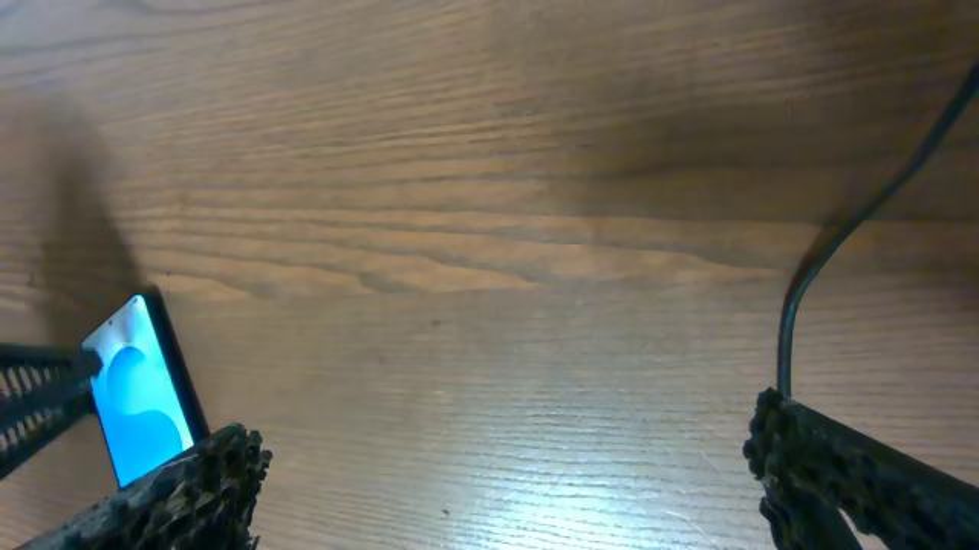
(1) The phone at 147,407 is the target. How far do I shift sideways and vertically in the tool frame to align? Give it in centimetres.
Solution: Left by 21.7 centimetres, then down by 13.8 centimetres
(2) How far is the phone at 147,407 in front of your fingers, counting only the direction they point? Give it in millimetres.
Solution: 177 millimetres
